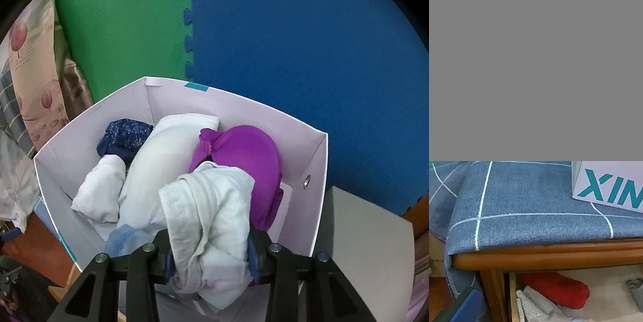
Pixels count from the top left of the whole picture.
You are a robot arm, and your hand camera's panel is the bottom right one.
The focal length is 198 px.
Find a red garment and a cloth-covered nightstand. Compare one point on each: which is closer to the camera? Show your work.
Red garment: pixel (557, 290), depth ≈ 34.1 cm
Cloth-covered nightstand: pixel (597, 249), depth ≈ 19.8 cm
Comparison: 19.8 < 34.1
Answer: cloth-covered nightstand
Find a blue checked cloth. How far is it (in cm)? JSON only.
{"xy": [520, 202], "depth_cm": 20.6}
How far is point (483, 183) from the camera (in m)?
0.219
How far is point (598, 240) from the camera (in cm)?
19.6
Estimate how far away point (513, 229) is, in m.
0.172
